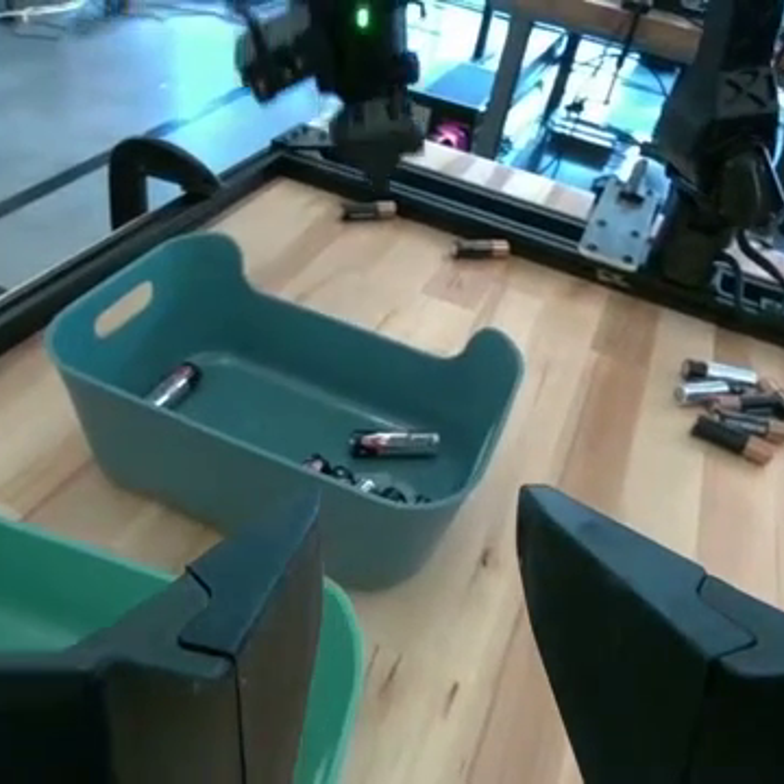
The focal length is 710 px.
Operator: Is the gripper's right side, from the camera's view, the side facing the silver battery seen at [695, 393]?
(A) no
(B) yes
Robot: B
Operator: On which side of the silver battery seen at [695, 393], left or right as the camera sees it, should a brace go so it doesn't tip when the gripper pulls it sideways?
(A) left
(B) right
Robot: A
